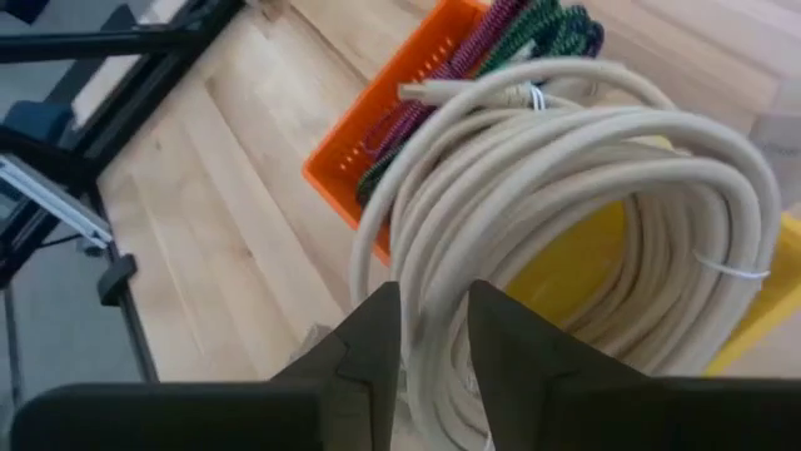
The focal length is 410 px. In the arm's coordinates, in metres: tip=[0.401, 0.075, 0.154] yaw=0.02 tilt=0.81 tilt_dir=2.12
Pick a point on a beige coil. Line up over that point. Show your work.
Beige coil: at (437, 271)
Going straight down, the gripper lands at: (436, 296)
Offset right in the picture ~ 0.001 m
Offset up in the picture ~ 0.006 m
Picture right, in the arm's axes = (cos(yaw), sin(yaw)) = (cos(0.02), sin(0.02)) = (1.000, 0.020)
Picture up, in the arm's axes = (-sin(yaw), cos(yaw)) = (-0.020, 1.000)
Move = offset right * picture right + offset up * picture up = 0.001 * (1.000, 0.020) + 0.006 * (-0.020, 1.000) = (0.001, 0.006) m
Goal = tip + move = (0.401, 0.075) + (0.001, 0.006) = (0.402, 0.081) m
Distance to move = sqrt(0.001**2 + 0.006**2) = 0.006 m
Lined up before the move (within 0.02 m)? 0.006 < 0.02, so yes
